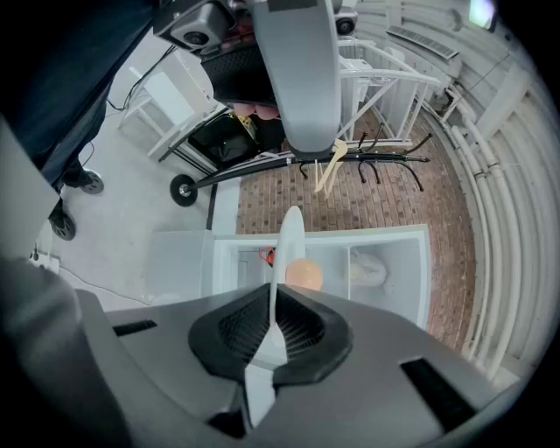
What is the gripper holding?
A long white utensil, like a plastic knife
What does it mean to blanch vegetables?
Boil briefly, then cool in ice water
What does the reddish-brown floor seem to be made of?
Brick
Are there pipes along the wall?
Yes, white ones
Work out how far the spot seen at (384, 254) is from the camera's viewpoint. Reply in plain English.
Depth: 21.1 inches.
